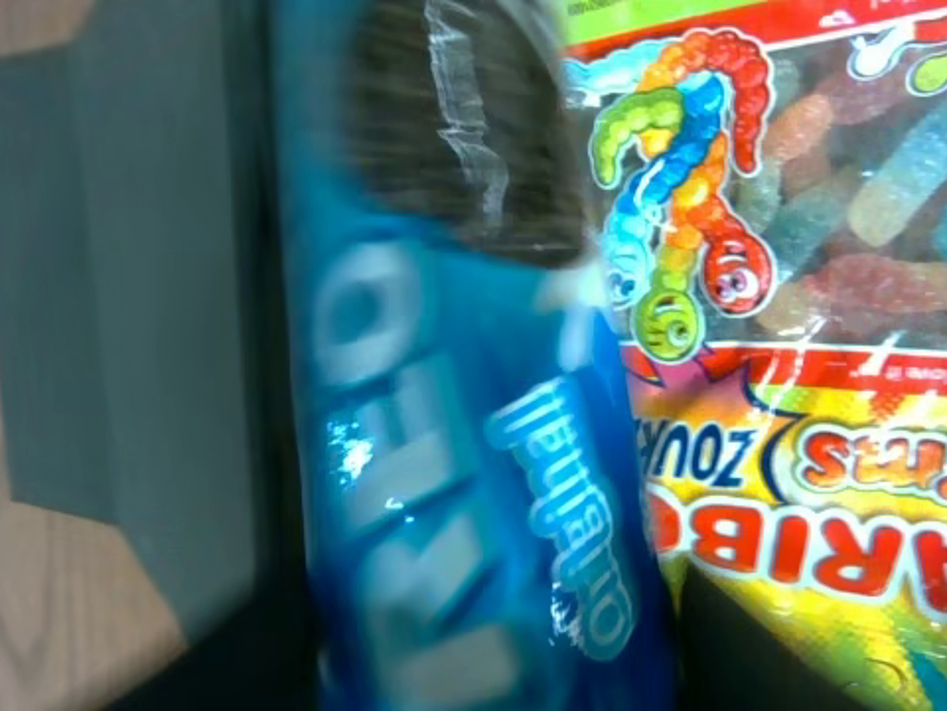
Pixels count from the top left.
Measured from the gripper fingertips, where does the Haribo packet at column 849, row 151 sit? Use cm and the camera axes x right, y down, z forward, and give x, y, z.
(7.6, -7.6, 3.6)
Estimate the position of the blue Oreo pack with respect to the gripper's fingertips: three numbers x, y, z in cm, camera axes x right, y down, z forward.
(0.1, -0.8, -2.4)
